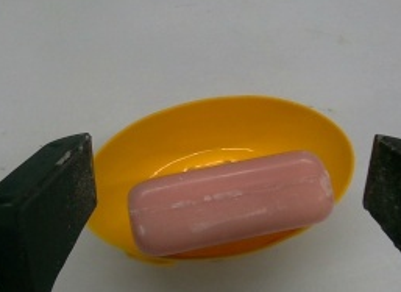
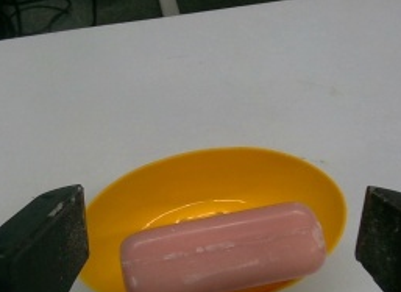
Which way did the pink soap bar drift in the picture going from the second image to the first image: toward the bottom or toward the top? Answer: toward the top
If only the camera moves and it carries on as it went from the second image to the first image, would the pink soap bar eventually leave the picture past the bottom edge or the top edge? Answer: the top edge
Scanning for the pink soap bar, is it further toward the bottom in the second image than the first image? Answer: yes
